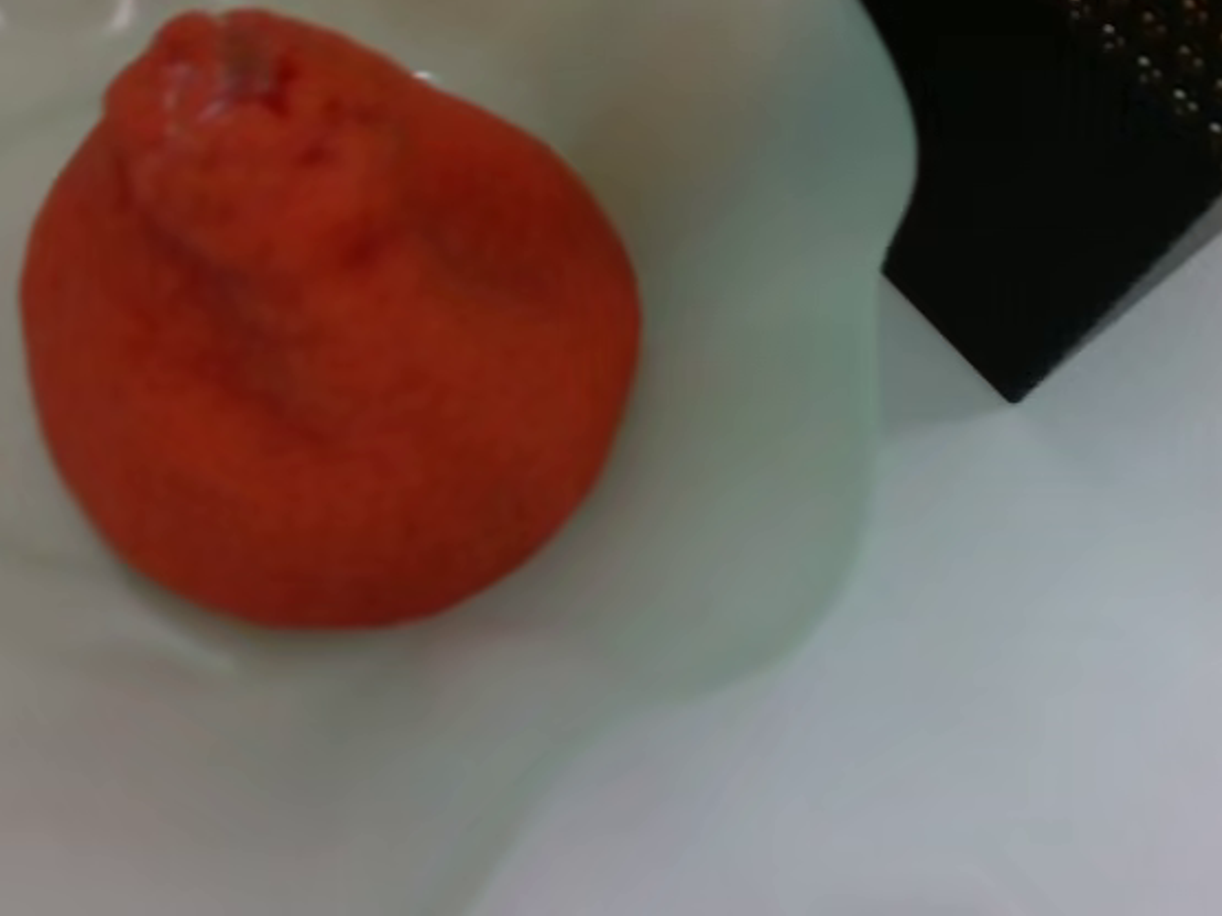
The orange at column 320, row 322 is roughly 8.3 cm across.
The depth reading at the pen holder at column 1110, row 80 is 18.6 cm.
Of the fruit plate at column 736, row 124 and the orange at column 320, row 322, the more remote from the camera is the fruit plate.
